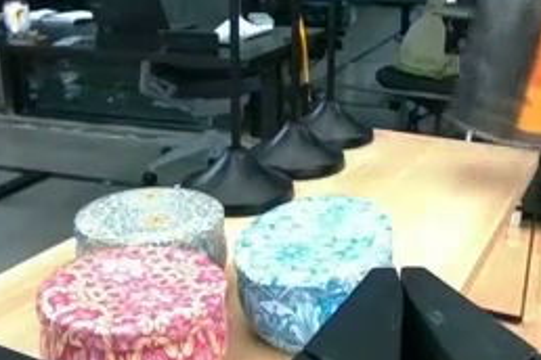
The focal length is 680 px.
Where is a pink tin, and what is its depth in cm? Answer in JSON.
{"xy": [135, 317], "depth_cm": 21.0}
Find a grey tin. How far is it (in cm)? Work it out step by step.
Position in the image: (152, 222)
Opposite edges: (76, 216), (222, 228)
Size in the image = sqrt((222 - 76)^2 + (228 - 216)^2) = 146 px
Actual size ≈ 6.1 cm
Depth = focal length * actual size / size in the image = 680 * 6.1 / 146 = 28.4 cm
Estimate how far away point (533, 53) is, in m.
0.41
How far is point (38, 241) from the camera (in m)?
2.52
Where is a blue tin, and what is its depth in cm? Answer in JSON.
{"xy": [313, 266], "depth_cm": 24.4}
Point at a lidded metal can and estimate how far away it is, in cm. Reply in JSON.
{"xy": [531, 51], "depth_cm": 40.9}
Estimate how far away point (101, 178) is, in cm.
315.9
